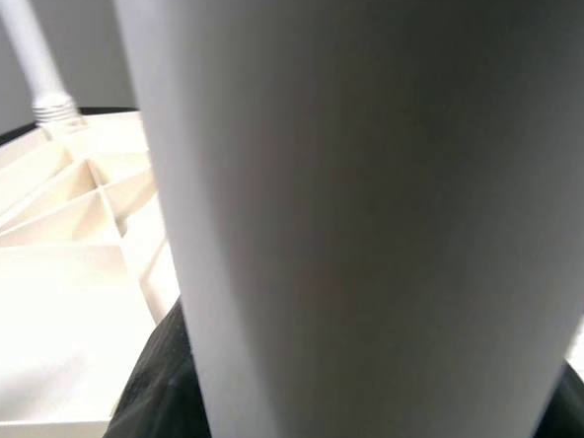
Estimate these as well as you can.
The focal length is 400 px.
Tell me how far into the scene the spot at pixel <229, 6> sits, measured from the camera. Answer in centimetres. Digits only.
4.2
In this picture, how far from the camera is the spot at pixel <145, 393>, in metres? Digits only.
0.060
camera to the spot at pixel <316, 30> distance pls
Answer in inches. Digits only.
1.6
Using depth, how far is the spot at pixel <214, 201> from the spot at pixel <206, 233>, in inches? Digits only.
0.2
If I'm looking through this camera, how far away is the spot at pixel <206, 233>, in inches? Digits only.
2.2
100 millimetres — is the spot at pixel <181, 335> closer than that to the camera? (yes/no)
yes
